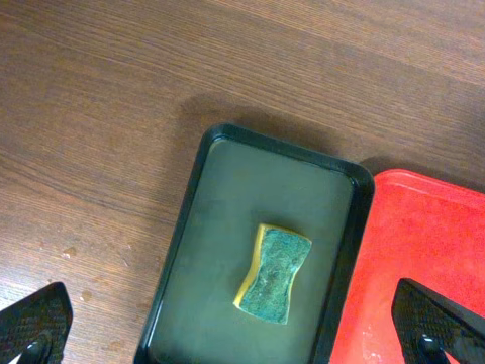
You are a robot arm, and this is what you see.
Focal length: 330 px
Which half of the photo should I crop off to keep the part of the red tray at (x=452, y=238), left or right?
Left
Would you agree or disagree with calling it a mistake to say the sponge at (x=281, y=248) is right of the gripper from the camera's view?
Disagree
